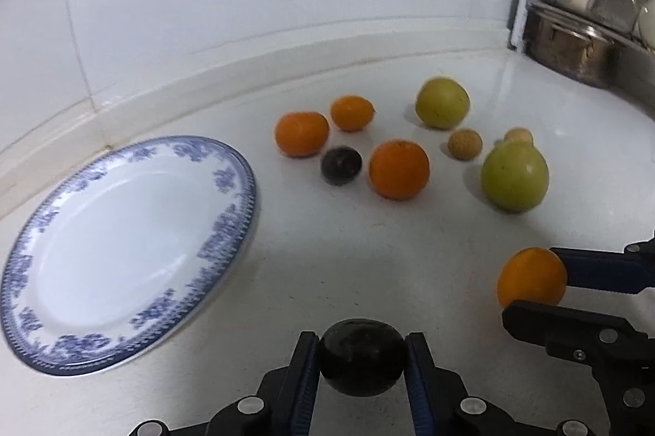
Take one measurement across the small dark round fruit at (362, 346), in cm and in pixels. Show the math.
True size ≈ 2.6 cm
Endpoints: (362, 318), (362, 397)
Size in pixels = 397 - 318 = 79 px
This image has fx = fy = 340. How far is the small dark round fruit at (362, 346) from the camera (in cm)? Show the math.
Depth = focal length * true size / size in pixels = 340 * 2.6 / 79 = 11.2 cm
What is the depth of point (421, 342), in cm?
10.9
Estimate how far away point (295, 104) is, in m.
0.321
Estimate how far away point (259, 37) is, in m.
0.316
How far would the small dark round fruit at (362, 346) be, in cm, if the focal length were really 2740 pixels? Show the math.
Depth = focal length * true size / size in pixels = 2740 * 2.6 / 79 = 90.2 cm
